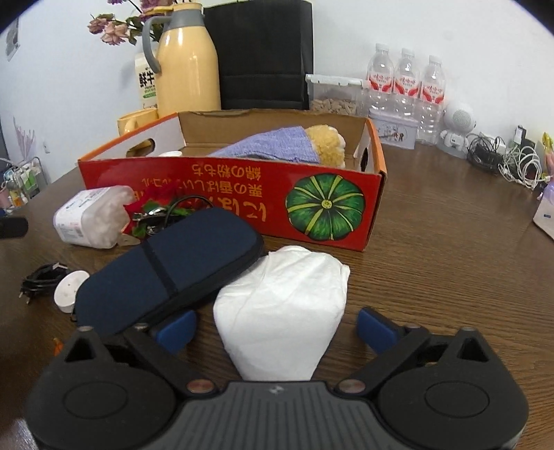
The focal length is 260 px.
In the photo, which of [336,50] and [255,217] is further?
[336,50]

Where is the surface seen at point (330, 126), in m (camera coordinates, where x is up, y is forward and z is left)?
(0.183, 0.347, -0.078)

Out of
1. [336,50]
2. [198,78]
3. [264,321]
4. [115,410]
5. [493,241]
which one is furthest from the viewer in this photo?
[336,50]

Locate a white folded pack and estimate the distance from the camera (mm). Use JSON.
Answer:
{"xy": [284, 312], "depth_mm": 148}

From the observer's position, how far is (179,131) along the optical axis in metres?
0.40

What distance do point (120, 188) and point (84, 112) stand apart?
1080mm

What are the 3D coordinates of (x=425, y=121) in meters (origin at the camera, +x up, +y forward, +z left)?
(0.296, 0.467, -0.339)

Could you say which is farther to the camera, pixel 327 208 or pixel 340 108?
pixel 340 108

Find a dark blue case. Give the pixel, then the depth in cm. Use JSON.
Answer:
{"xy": [170, 267], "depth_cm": 15.0}

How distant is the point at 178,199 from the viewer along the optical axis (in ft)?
0.65

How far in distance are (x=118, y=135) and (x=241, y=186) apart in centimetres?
97.6

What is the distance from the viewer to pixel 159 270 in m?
0.15

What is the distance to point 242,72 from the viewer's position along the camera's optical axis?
0.48 m

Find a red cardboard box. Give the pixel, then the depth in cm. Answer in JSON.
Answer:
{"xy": [242, 194], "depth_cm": 19.9}

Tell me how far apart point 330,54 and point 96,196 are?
589 millimetres

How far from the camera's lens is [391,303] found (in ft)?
0.55

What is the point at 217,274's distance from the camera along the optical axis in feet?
0.50

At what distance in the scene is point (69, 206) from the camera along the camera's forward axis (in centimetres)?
19.9

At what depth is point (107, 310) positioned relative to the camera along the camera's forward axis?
5.08 inches

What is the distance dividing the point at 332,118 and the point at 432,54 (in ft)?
1.29

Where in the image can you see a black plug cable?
[42,277]
